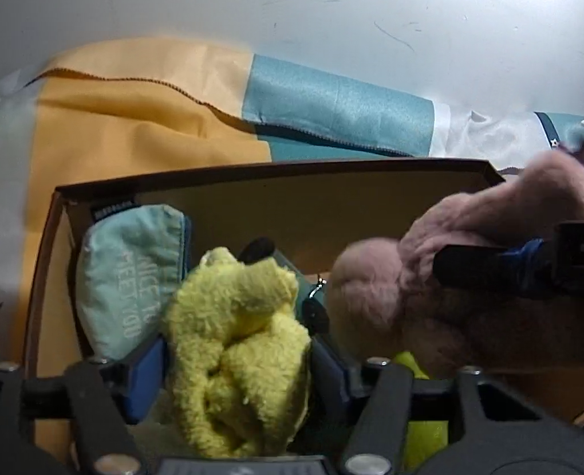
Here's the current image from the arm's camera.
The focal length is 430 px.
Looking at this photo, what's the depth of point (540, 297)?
about 5.4 inches

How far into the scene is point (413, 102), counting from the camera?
about 19.7 inches

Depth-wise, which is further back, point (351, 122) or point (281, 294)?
point (351, 122)

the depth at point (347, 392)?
about 4.0 inches

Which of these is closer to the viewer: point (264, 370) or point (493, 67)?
point (264, 370)

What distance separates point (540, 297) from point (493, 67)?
about 19.4 inches

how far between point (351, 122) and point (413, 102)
about 3.8 inches

